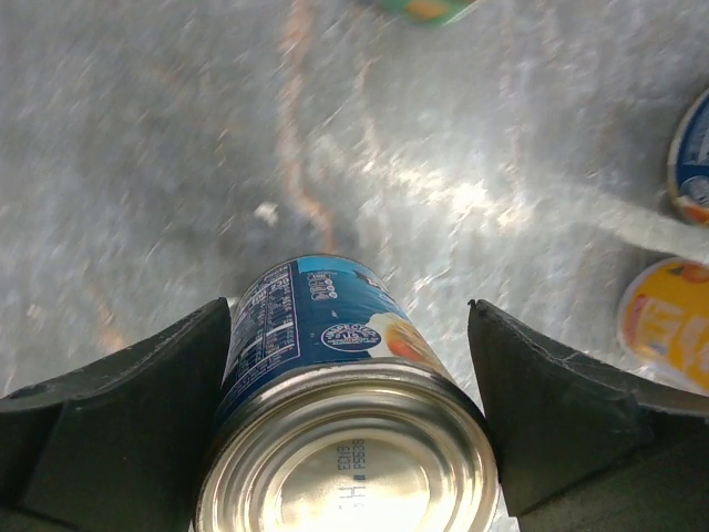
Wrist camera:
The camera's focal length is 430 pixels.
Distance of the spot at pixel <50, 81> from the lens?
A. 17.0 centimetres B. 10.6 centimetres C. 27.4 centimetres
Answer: A
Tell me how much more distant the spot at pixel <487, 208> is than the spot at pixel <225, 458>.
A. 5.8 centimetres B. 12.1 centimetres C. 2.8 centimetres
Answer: B
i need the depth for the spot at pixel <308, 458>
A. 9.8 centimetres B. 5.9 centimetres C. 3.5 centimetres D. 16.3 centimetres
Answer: A
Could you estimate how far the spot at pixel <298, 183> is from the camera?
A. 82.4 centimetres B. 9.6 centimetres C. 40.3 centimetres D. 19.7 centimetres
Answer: D
